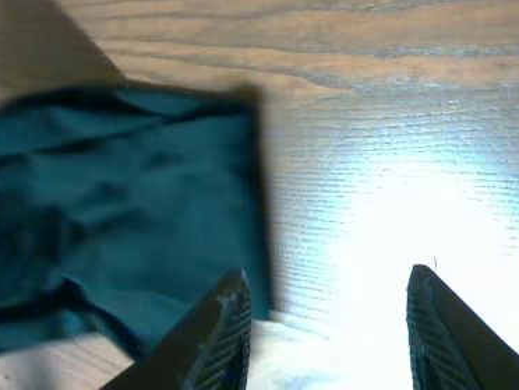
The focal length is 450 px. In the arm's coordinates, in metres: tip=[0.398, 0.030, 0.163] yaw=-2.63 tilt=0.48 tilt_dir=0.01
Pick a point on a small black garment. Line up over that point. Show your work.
Small black garment: pixel (73, 208)
Spot straight below the gripper: (458, 142)
Error right in the picture: about -0.317 m
Error up in the picture: about -0.089 m
Picture right, in the arm's axes = (cos(yaw), sin(yaw)) = (cos(-2.63), sin(-2.63)) = (-0.872, -0.490)
Picture up, in the arm's axes = (-sin(yaw), cos(yaw)) = (0.490, -0.872)
Move = error right * picture right + error up * picture up = -0.317 * (-0.872, -0.490) + (-0.089) * (0.490, -0.872) = (0.233, 0.233) m
New position = tip + move = (0.398, 0.030) + (0.233, 0.233) = (0.631, 0.263) m
Length of the move = sqrt(0.233^2 + 0.233^2) = 0.330 m
Lined up already (within 0.02 m)? 0.330 >= 0.02, so no
